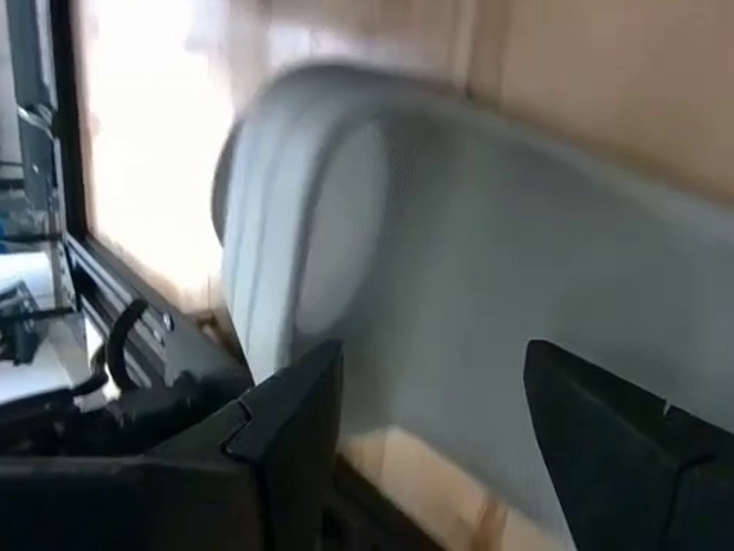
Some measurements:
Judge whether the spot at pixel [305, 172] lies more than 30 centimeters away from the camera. Nope
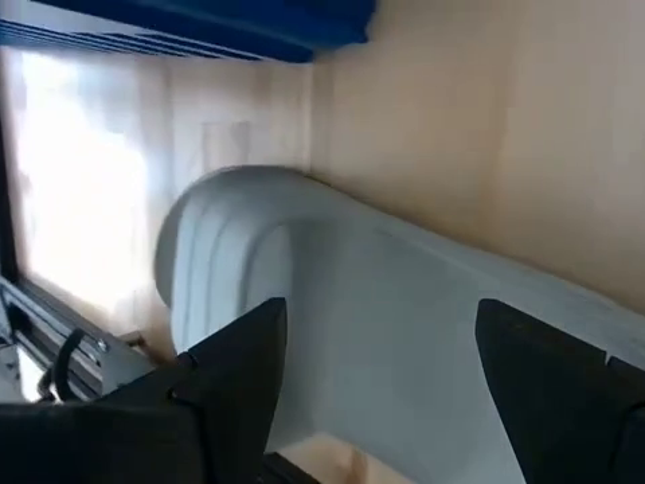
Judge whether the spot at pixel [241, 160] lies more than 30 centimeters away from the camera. Nope
